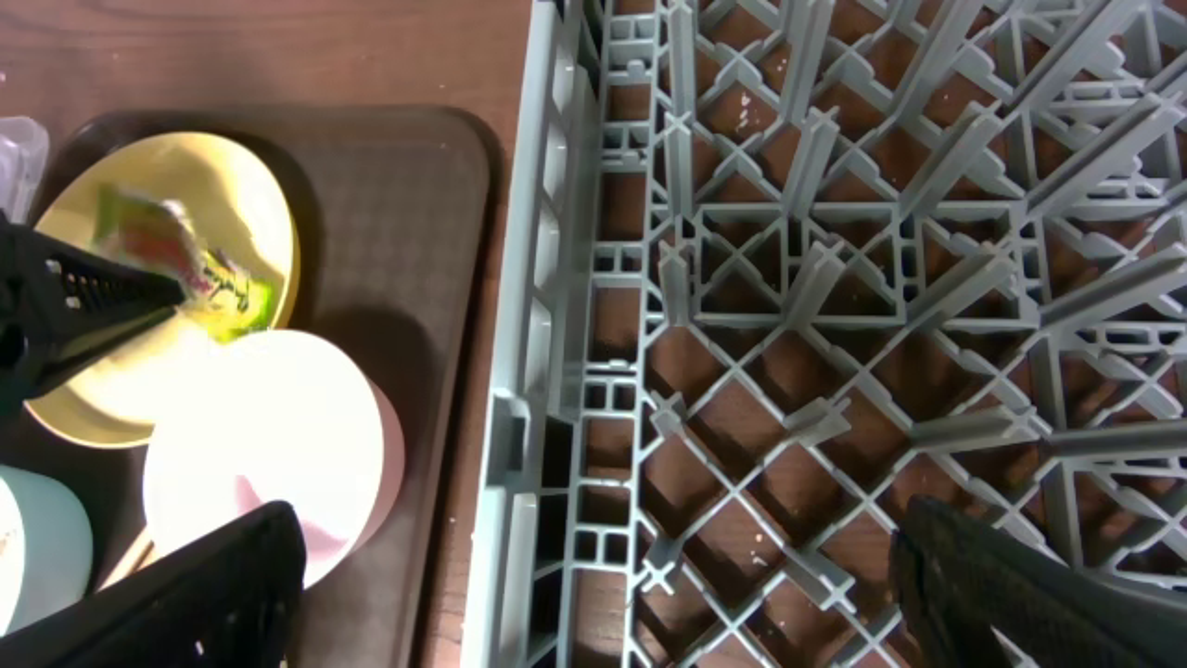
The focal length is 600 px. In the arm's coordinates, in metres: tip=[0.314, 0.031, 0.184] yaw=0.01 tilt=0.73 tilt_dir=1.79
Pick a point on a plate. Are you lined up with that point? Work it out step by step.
Plate: pixel (112, 379)
Going straight down, the gripper lands at: (666, 522)
Error right in the image ≈ -0.315 m
Error up in the image ≈ 0.074 m
Image right, in the arm's axes = (cos(yaw), sin(yaw)) = (cos(0.01), sin(0.01)) = (1.000, 0.010)
Image up, in the arm's axes = (-sin(yaw), cos(yaw)) = (-0.010, 1.000)
Move = error right × image right + error up × image up = -0.315 × (1.000, 0.010) + 0.074 × (-0.010, 1.000) = (-0.316, 0.071) m
Target = tip + move = (0.314, 0.031) + (-0.316, 0.071) = (-0.002, 0.102) m
Distance to move = √((-0.316)² + 0.071²) = 0.324 m
Lined up (within 0.02 m)? 0.324 ≥ 0.02, so no
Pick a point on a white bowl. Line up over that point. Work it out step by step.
White bowl: pixel (260, 462)
Going straight down, the gripper lands at: (666, 522)
Error right in the image ≈ -0.210 m
Error up in the image ≈ 0.026 m
Image right, in the arm's axes = (cos(yaw), sin(yaw)) = (cos(0.01), sin(0.01)) = (1.000, 0.010)
Image up, in the arm's axes = (-sin(yaw), cos(yaw)) = (-0.010, 1.000)
Move = error right × image right + error up × image up = -0.210 × (1.000, 0.010) + 0.026 × (-0.010, 1.000) = (-0.210, 0.024) m
Target = tip + move = (0.314, 0.031) + (-0.210, 0.024) = (0.104, 0.055) m
Distance to move = √((-0.210)² + 0.024²) = 0.211 m
Lined up to begin with (within 0.02 m)? 0.211 ≥ 0.02, so no
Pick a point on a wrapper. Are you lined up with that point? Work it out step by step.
Wrapper: pixel (195, 269)
Going straight down, the gripper lands at: (666, 522)
Error right in the image ≈ -0.265 m
Error up in the image ≈ 0.136 m
Image right, in the arm's axes = (cos(yaw), sin(yaw)) = (cos(0.01), sin(0.01)) = (1.000, 0.010)
Image up, in the arm's axes = (-sin(yaw), cos(yaw)) = (-0.010, 1.000)
Move = error right × image right + error up × image up = -0.265 × (1.000, 0.010) + 0.136 × (-0.010, 1.000) = (-0.266, 0.133) m
Target = tip + move = (0.314, 0.031) + (-0.266, 0.133) = (0.048, 0.164) m
Distance to move = √((-0.266)² + 0.133²) = 0.297 m
Lined up (within 0.02 m)? 0.297 ≥ 0.02, so no
